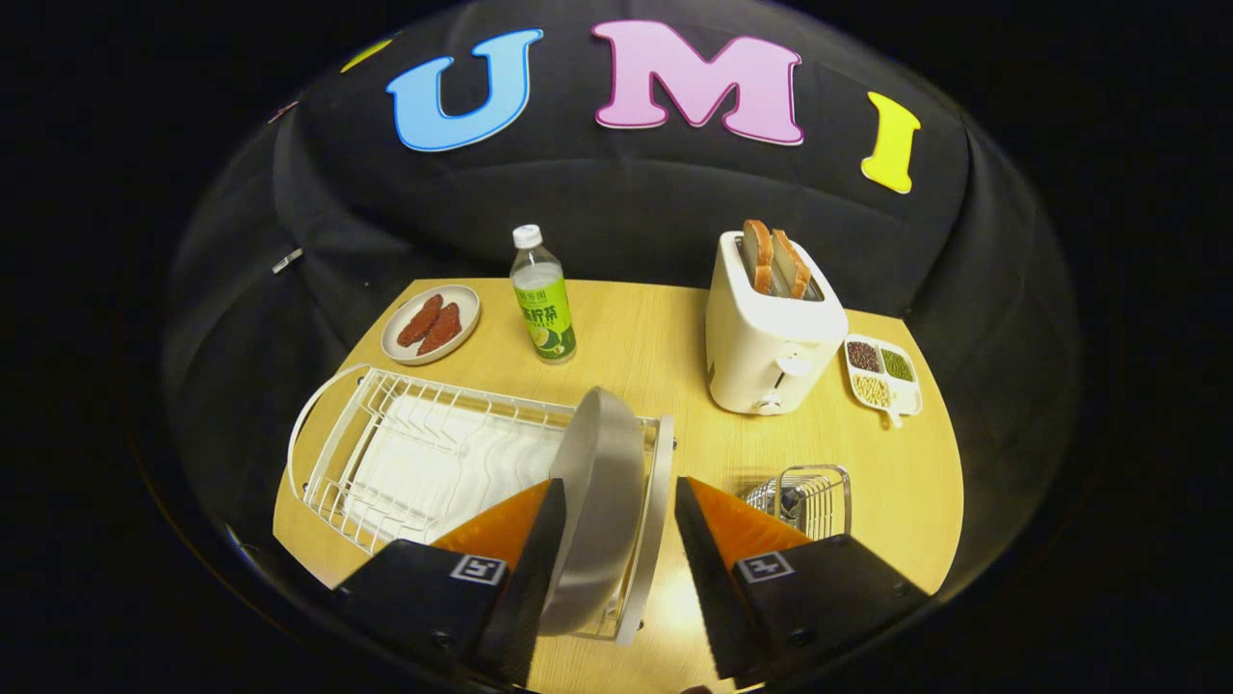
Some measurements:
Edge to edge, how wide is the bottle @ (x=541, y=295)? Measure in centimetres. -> 5.5 centimetres wide.
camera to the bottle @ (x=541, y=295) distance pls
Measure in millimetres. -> About 324 millimetres from the camera.
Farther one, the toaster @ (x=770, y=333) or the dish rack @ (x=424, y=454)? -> The dish rack is deeper.
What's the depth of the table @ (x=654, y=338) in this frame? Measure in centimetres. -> Close to 45.9 centimetres.
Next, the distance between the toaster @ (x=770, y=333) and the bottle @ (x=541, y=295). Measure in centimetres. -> About 23.3 centimetres.
